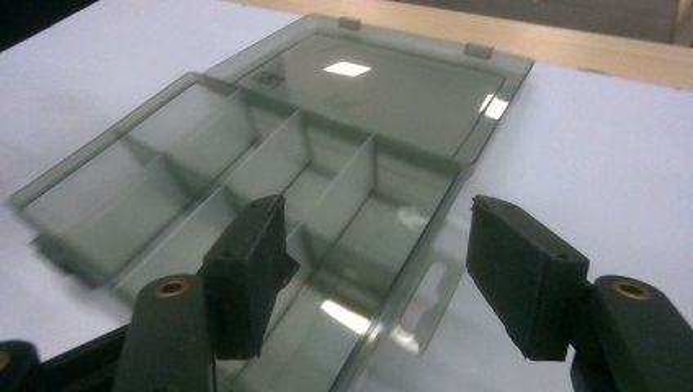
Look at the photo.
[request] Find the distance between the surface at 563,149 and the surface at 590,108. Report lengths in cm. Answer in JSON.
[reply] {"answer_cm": 4.8}
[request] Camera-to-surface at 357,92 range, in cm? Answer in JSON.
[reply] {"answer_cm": 27.7}
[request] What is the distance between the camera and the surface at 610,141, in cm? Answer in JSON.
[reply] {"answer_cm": 22.5}
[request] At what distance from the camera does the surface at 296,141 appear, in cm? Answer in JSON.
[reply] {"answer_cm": 21.3}
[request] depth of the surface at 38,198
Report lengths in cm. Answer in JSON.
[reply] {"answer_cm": 19.2}
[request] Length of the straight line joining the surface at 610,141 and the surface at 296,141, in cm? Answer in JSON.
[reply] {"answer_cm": 19.8}
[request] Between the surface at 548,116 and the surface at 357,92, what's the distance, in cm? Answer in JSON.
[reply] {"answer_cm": 13.7}
